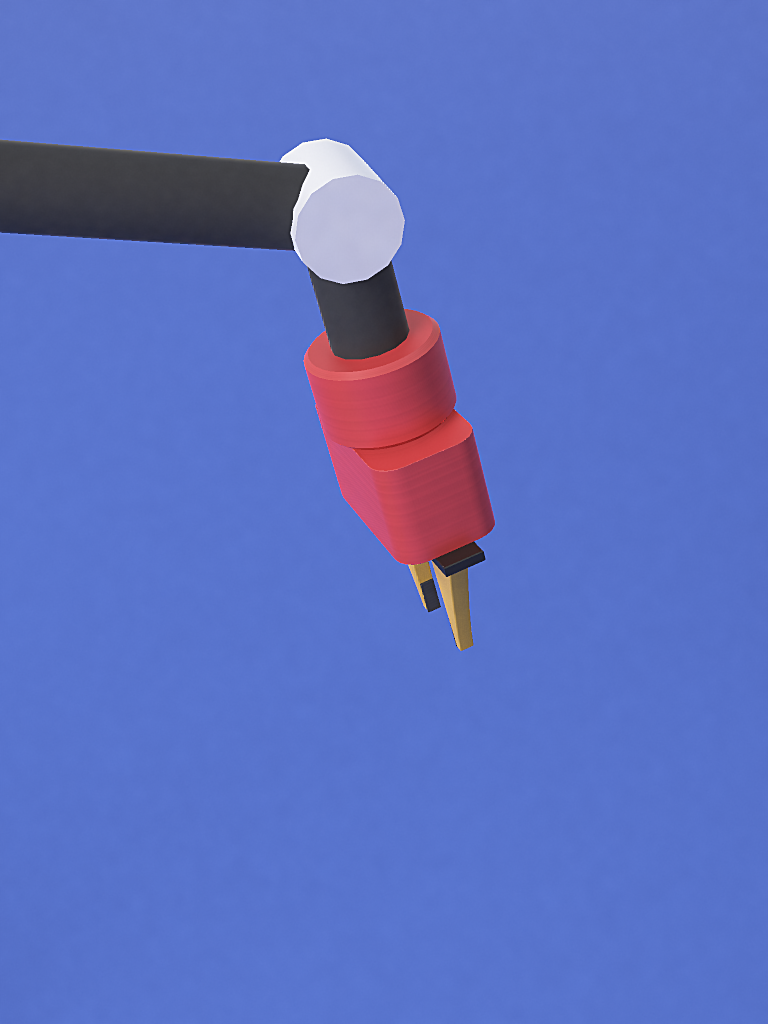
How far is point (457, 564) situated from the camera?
797mm

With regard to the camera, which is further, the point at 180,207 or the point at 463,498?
the point at 463,498

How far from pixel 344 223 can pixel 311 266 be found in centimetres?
2.5

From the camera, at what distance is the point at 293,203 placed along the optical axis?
73.1 centimetres

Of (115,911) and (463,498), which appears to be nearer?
(463,498)

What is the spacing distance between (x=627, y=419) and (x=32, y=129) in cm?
152.8

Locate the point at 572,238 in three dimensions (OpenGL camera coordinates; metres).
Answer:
(0.267, 0.387, -2.265)

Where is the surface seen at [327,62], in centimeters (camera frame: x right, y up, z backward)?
(-11.0, 87.6, -312.0)

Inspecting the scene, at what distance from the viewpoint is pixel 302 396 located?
1903mm

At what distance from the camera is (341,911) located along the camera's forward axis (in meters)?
1.18

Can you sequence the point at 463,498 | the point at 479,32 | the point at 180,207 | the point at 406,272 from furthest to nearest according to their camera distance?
1. the point at 479,32
2. the point at 406,272
3. the point at 463,498
4. the point at 180,207

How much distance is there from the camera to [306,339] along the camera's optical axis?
6.688ft

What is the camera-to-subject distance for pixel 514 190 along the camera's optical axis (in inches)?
96.29

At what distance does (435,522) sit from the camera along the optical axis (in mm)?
794

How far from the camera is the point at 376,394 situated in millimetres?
772

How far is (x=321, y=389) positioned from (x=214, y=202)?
4.43 inches

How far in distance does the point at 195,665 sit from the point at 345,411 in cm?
71.7

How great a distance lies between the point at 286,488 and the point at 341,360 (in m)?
0.94

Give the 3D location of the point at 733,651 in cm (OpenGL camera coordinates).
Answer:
(31.0, -12.4, -141.9)

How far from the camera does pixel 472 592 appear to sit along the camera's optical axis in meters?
1.53

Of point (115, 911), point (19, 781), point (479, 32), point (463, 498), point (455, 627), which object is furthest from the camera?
point (479, 32)

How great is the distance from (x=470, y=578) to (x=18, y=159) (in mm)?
915
